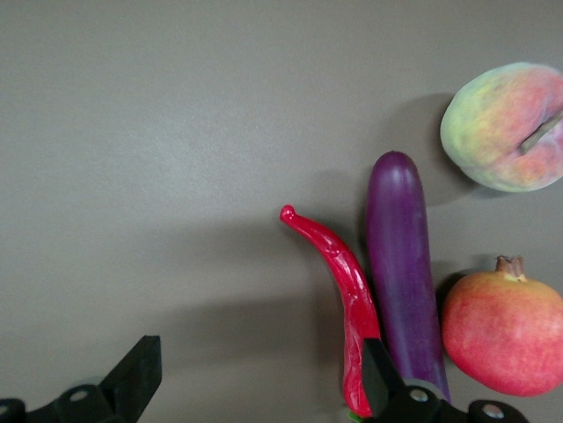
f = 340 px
### What distance is the surface at (258, 353) from the camera at (millimeters)?
254

### From the camera's viewpoint, is the surface at (544, 170) closer in than the surface at (70, 345)? True or false?
true

### Along the viewing direction, how far away is the surface at (96, 348) (millimeters)?
241

### Let me know the depth of the surface at (376, 29). Give it in millimeters.
246

